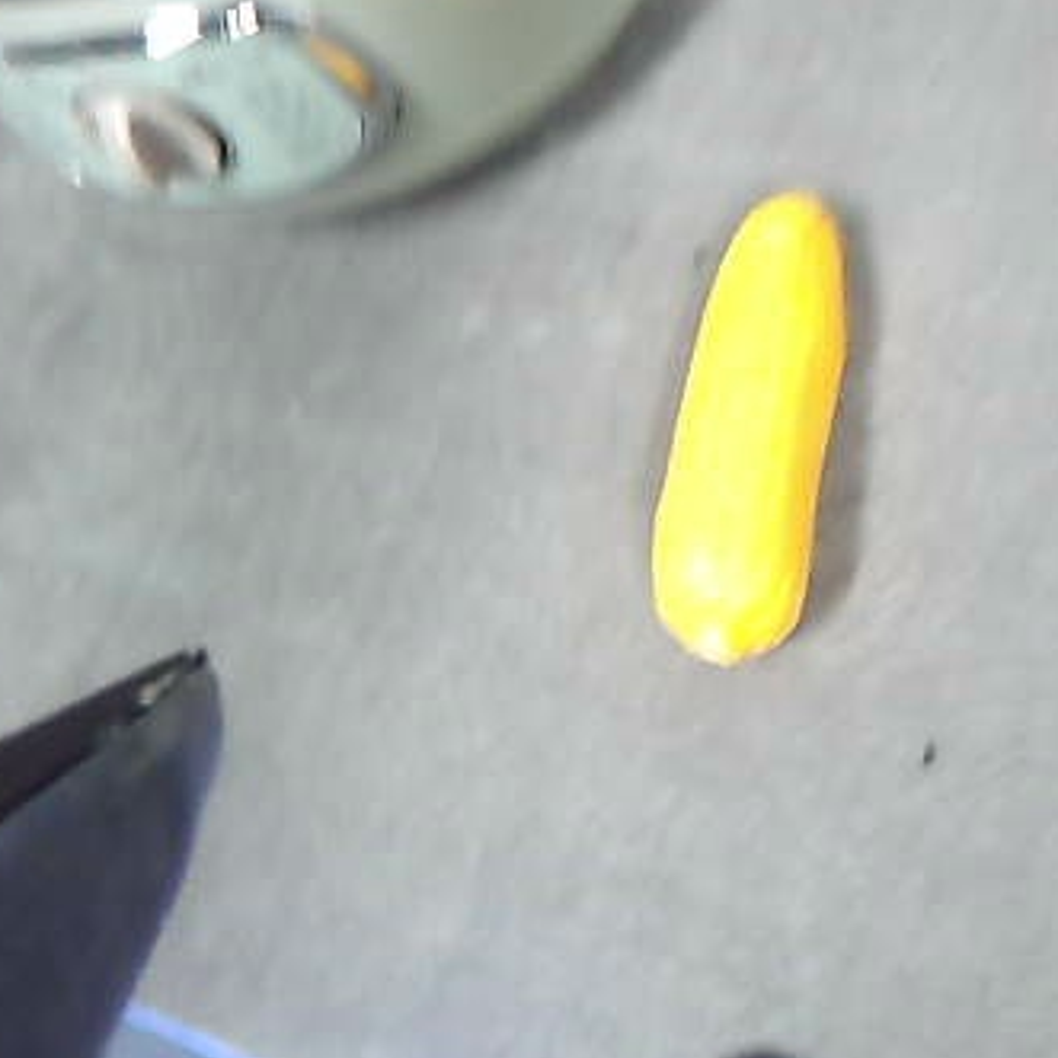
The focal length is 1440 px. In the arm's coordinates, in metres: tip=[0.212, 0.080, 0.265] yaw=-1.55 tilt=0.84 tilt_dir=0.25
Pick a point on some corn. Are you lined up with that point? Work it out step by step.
Corn: at (736, 513)
Going straight down, the gripper lands at: (997, 974)
Gap right in the picture ~ -0.055 m
Gap up in the picture ~ 0.107 m
Picture right, in the arm's axes = (cos(yaw), sin(yaw)) = (cos(-1.55), sin(-1.55)) = (0.021, -1.000)
Picture up, in the arm's axes = (-sin(yaw), cos(yaw)) = (1.000, 0.021)
Move = gap right * picture right + gap up * picture up = -0.055 * (0.021, -1.000) + 0.107 * (1.000, 0.021) = (0.106, 0.057) m
Goal = tip + move = (0.212, 0.080) + (0.106, 0.057) = (0.318, 0.137) m
Length of the move = sqrt(0.106**2 + 0.057**2) = 0.120 m
Lined up (within 0.02 m)? 0.120 >= 0.02, so no
